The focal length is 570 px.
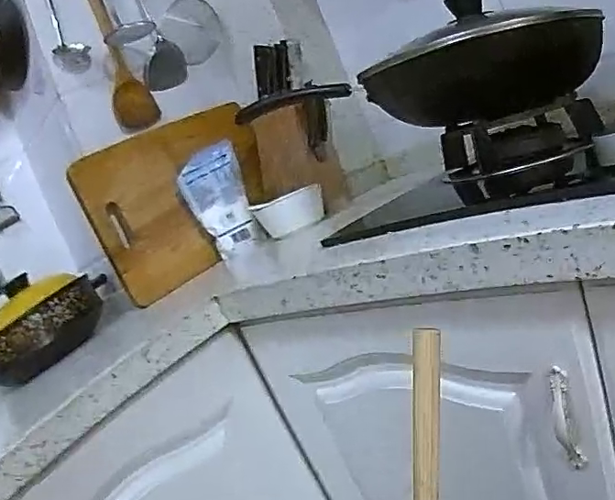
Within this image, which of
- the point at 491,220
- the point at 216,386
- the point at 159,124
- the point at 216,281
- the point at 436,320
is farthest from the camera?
the point at 159,124

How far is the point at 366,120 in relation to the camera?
116.7 centimetres

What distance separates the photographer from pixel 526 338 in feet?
1.437

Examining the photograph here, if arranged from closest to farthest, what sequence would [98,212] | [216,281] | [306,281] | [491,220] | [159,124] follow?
[491,220] → [306,281] → [216,281] → [98,212] → [159,124]

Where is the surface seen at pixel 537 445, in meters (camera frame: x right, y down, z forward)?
(0.216, 0.178, 0.474)

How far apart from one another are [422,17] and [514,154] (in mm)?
471

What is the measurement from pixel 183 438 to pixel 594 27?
68.7 cm

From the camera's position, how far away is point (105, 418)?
584 millimetres

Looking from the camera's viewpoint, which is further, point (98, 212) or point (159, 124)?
point (159, 124)

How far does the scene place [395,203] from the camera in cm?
72.8

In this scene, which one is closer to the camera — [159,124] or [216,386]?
[216,386]

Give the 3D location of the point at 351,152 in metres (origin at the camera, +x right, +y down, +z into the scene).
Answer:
(0.081, -0.195, 1.117)

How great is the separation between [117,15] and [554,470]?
3.443ft

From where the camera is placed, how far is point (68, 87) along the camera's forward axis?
930mm

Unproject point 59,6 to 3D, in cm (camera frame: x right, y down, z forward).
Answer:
(-47.2, -48.4, 92.7)

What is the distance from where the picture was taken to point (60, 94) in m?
0.922

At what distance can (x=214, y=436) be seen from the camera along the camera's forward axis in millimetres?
675

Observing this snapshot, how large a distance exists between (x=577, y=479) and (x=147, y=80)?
972 mm

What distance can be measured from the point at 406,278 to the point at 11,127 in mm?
991

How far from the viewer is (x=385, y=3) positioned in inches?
40.75

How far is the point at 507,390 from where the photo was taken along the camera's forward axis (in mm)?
477

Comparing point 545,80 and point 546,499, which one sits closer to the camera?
point 546,499

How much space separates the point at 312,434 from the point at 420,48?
1.640 feet
